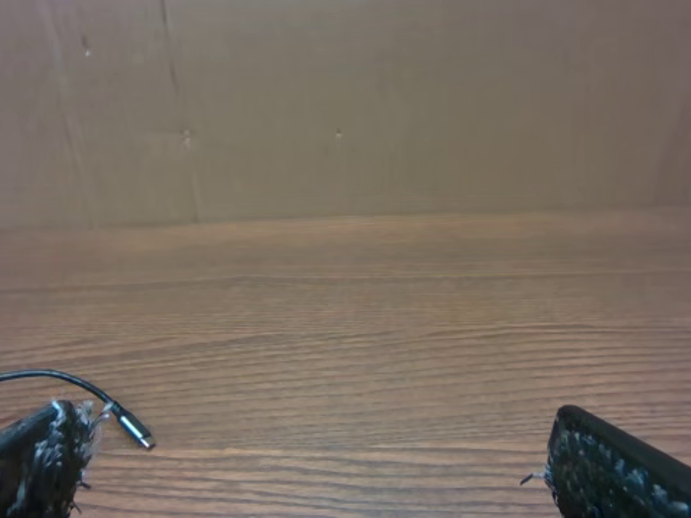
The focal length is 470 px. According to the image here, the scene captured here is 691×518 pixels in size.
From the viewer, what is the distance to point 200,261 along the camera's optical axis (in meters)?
0.530

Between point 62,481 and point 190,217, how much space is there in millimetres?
577

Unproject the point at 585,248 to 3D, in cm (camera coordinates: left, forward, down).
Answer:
(-27.1, 53.9, -1.2)

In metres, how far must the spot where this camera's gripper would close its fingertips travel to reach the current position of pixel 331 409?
0.246

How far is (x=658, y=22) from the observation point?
53.5 centimetres

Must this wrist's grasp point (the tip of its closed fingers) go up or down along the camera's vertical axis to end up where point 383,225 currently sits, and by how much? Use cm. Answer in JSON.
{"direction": "up", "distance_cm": 7.8}

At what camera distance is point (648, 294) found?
453mm

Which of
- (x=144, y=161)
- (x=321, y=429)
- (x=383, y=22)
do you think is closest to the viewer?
(x=321, y=429)

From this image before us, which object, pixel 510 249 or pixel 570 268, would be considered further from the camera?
pixel 510 249

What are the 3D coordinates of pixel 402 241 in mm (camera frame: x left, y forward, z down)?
(-67, 564, -22)

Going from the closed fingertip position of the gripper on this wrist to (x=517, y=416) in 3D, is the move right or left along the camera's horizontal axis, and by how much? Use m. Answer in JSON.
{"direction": "right", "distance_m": 0.121}

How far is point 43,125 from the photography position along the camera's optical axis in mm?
565

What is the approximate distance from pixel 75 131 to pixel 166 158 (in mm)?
116

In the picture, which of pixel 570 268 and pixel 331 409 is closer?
pixel 331 409

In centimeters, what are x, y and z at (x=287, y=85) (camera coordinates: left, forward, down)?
(7.0, 55.4, -20.7)

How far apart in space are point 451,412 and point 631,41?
487 mm

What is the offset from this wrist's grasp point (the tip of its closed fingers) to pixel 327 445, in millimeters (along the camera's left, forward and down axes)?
(7, 208, 86)

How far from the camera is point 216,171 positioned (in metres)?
0.600

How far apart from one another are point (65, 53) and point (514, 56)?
0.525 m

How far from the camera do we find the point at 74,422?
85mm

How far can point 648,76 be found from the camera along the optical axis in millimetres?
563

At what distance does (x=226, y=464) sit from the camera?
0.290 m

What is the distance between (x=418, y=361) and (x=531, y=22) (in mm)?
411

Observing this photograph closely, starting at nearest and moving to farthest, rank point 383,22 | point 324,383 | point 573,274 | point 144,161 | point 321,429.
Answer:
point 321,429 → point 324,383 → point 573,274 → point 383,22 → point 144,161

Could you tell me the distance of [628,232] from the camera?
57.0cm

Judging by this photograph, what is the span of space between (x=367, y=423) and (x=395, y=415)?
21 mm
